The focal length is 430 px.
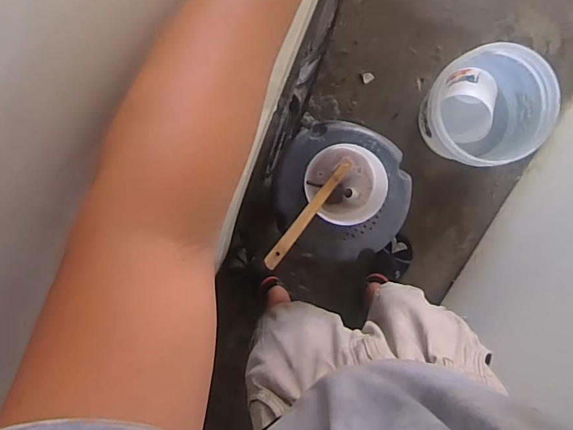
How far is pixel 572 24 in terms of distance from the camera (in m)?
1.36

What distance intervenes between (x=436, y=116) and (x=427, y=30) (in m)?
0.40

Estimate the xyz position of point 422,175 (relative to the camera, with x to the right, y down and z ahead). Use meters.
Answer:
(0.452, -0.132, 1.429)

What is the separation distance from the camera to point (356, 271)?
4.556 feet

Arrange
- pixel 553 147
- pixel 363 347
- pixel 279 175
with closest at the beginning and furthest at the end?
pixel 363 347, pixel 279 175, pixel 553 147

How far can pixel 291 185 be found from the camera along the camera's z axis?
1.01 m

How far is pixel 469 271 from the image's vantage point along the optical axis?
4.600 ft

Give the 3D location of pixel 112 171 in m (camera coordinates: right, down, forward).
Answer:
(-0.090, -0.023, 0.223)

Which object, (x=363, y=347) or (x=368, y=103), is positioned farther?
(x=368, y=103)

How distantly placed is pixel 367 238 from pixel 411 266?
0.52 meters

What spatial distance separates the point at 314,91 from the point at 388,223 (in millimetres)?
610

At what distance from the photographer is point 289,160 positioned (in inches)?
39.55

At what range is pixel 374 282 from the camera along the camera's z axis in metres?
1.36

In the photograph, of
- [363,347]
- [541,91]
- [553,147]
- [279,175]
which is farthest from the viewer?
[553,147]

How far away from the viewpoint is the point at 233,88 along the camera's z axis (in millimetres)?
264

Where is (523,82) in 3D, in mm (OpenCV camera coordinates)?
(674, -377, 1214)

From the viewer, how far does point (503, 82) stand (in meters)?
1.29

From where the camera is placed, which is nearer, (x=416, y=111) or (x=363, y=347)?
(x=363, y=347)

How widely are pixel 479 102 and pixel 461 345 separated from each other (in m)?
0.73

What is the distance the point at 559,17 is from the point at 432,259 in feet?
2.88

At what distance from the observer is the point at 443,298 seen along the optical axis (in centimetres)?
144.3

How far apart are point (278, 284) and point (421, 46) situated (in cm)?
89.6

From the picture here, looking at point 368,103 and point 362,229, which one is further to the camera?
point 368,103
